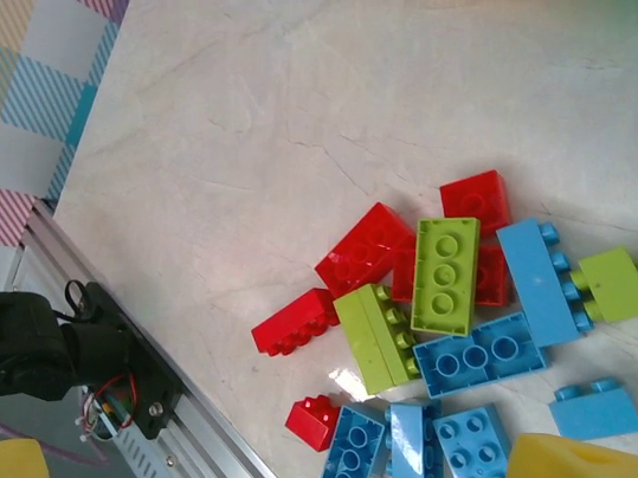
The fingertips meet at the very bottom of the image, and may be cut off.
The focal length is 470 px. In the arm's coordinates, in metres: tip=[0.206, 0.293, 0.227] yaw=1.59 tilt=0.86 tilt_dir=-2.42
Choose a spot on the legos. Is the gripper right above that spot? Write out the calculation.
Legos: at (452, 330)
Spot straight below the gripper: (506, 392)
Error right in the picture ≈ -0.019 m
Error up in the picture ≈ 0.035 m
Picture right, in the arm's axes = (cos(yaw), sin(yaw)) = (cos(1.59), sin(1.59)) = (-0.019, 1.000)
Picture up, in the arm's axes = (-sin(yaw), cos(yaw)) = (-1.000, -0.019)
Move = error right · picture right + error up · picture up = -0.019 · (-0.019, 1.000) + 0.035 · (-1.000, -0.019) = (-0.035, -0.020) m
New position = tip + move = (0.206, 0.293) + (-0.035, -0.020) = (0.171, 0.273) m
Length of the move = √((-0.035)² + (-0.020)²) = 0.040 m
Lined up (within 0.02 m)? 0.040 ≥ 0.02, so no
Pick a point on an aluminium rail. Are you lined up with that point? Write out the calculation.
Aluminium rail: at (203, 472)
Spot straight below the gripper: (506, 392)
Error right in the picture ≈ -0.253 m
Error up in the picture ≈ -0.078 m
Picture right, in the arm's axes = (cos(yaw), sin(yaw)) = (cos(1.59), sin(1.59)) = (-0.019, 1.000)
Picture up, in the arm's axes = (-sin(yaw), cos(yaw)) = (-1.000, -0.019)
Move = error right · picture right + error up · picture up = -0.253 · (-0.019, 1.000) + (-0.078) · (-1.000, -0.019) = (0.083, -0.252) m
New position = tip + move = (0.206, 0.293) + (0.083, -0.252) = (0.289, 0.041) m
Length of the move = √(0.083² + (-0.252)²) = 0.265 m
Lined up (within 0.02 m)? 0.265 ≥ 0.02, so no
